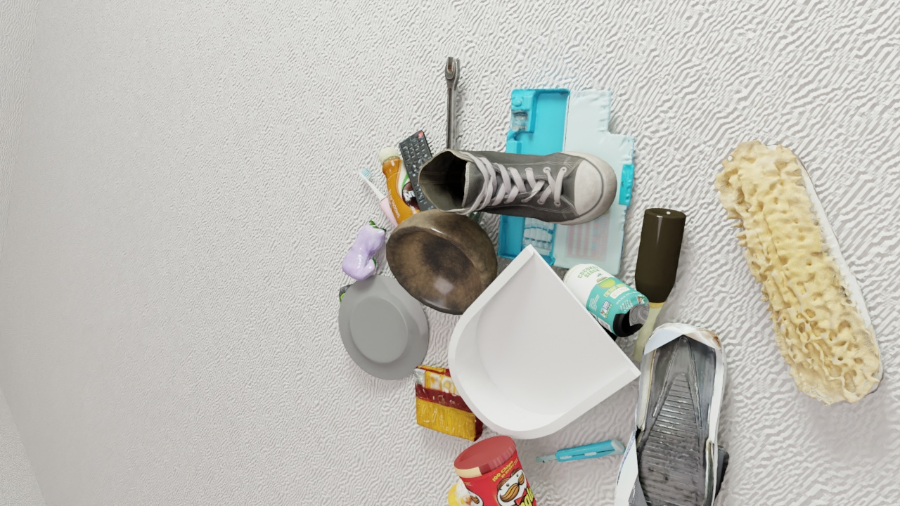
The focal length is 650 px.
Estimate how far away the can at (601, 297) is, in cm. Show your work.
Opposite edges: (575, 265), (637, 331)
Actual size parallel to the image plane ≈ 10.6 cm
Apparent size = √((637 - 575)² + (331 - 265)²) = 91 px
Depth = focal length × actual size / apparent size = 650 × 10.6 / 91 = 75.7 cm
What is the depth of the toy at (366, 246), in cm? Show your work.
Opposite edges: (381, 228), (352, 278)
Actual size parallel to the image plane ≈ 9.6 cm
Apparent size = √((381 - 352)² + (278 - 228)²) = 58 px
Depth = focal length × actual size / apparent size = 650 × 9.6 / 58 = 107.6 cm
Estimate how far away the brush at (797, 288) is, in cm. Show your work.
Opposite edges: (748, 142), (853, 402)
Actual size parallel to the image plane ≈ 27.9 cm
Apparent size = √((853 - 748)² + (402 - 142)²) = 280 px
Depth = focal length × actual size / apparent size = 650 × 27.9 / 280 = 64.8 cm
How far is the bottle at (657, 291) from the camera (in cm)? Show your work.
Opposite edges: (663, 208), (637, 362)
Actual size parallel to the image plane ≈ 18.3 cm
Apparent size = √((663 - 637)² + (362 - 208)²) = 156 px
Depth = focal length × actual size / apparent size = 650 × 18.3 / 156 = 76.2 cm
